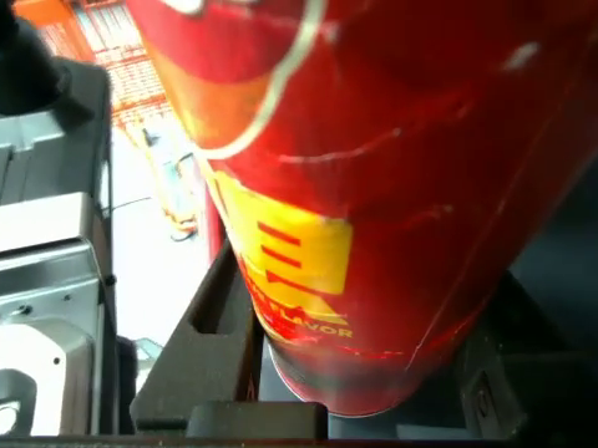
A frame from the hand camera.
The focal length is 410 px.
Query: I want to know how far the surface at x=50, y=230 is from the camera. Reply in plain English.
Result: Measured from the camera, the surface at x=50, y=230 is 35.9 cm away.
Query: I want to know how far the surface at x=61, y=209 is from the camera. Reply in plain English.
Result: Measured from the camera, the surface at x=61, y=209 is 37.1 cm away.
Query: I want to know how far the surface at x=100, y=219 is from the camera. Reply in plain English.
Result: Measured from the camera, the surface at x=100, y=219 is 38.4 cm away.
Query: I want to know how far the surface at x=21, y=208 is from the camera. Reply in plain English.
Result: Measured from the camera, the surface at x=21, y=208 is 37.1 cm away.
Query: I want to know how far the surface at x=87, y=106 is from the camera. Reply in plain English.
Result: Measured from the camera, the surface at x=87, y=106 is 43.6 cm away.
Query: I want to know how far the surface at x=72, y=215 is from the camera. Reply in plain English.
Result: Measured from the camera, the surface at x=72, y=215 is 36.7 cm away.
